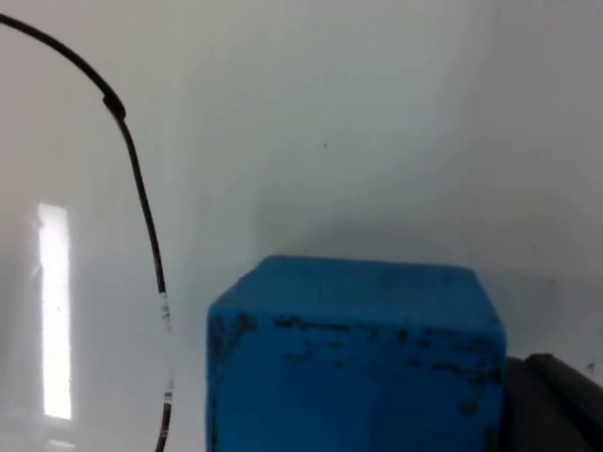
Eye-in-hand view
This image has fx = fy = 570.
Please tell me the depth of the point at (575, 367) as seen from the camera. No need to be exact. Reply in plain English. Measured from the camera, the point at (575, 367) is 14 centimetres away.
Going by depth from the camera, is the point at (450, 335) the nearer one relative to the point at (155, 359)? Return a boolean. True
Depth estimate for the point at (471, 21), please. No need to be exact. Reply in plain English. The depth of the point at (471, 21) is 13 centimetres.
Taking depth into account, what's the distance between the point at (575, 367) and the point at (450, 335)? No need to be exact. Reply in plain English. The distance from the point at (575, 367) to the point at (450, 335) is 6 centimetres.
